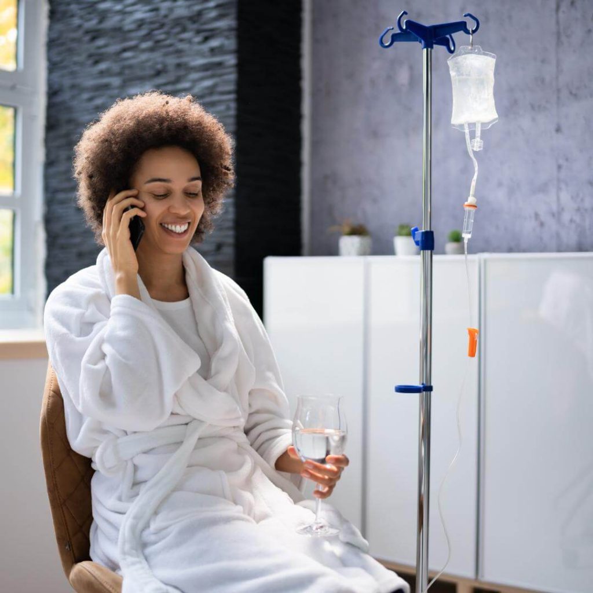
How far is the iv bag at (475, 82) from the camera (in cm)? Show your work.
Edge pixels: (469, 46), (473, 124)
Actual size ≈ 17.3 cm
Size in the image = √((473 - 469)² + (124 - 46)²) = 78 px
Focal length ≈ 850 px
Distance = focal length × actual size / size in the image = 850 × 17.3 / 78 = 188.5 cm
